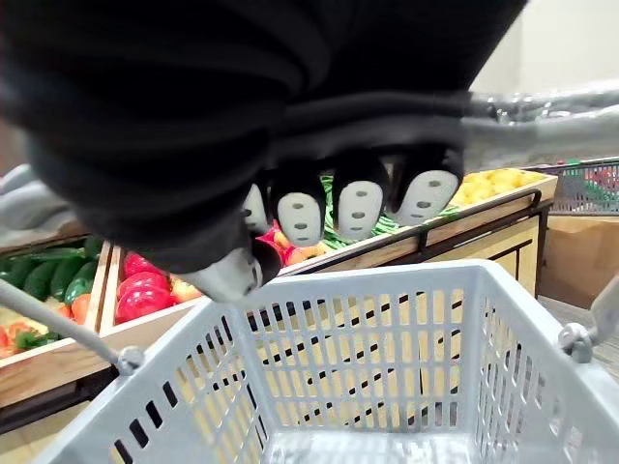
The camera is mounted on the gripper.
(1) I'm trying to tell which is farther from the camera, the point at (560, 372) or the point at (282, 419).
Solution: The point at (282, 419).
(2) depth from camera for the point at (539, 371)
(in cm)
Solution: 16.1 centimeters.
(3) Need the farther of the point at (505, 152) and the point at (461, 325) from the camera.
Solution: The point at (461, 325).
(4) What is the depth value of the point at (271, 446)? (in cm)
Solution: 33.9 centimeters.
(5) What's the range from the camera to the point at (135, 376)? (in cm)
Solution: 19.0 centimeters.
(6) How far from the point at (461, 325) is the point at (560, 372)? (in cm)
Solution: 13.2 centimeters.
